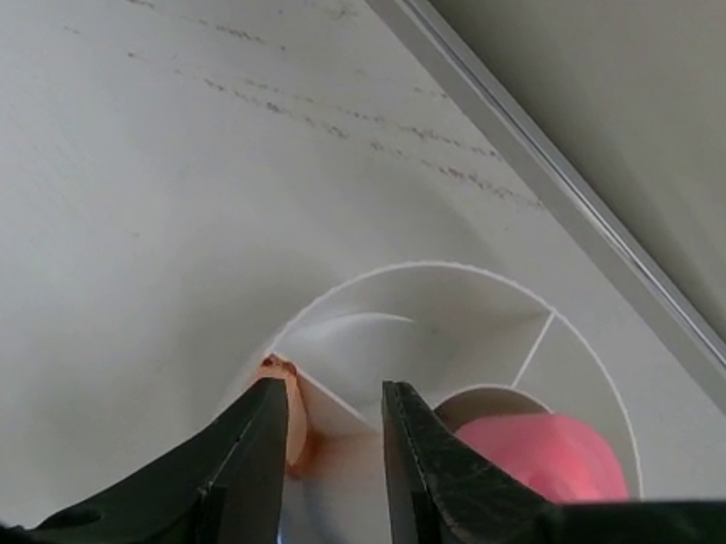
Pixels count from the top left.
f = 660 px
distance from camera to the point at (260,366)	193 mm
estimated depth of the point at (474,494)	80 mm
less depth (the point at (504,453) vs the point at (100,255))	The point at (504,453)
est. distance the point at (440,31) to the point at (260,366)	268 mm
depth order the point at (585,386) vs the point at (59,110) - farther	The point at (59,110)
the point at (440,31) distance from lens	390 mm
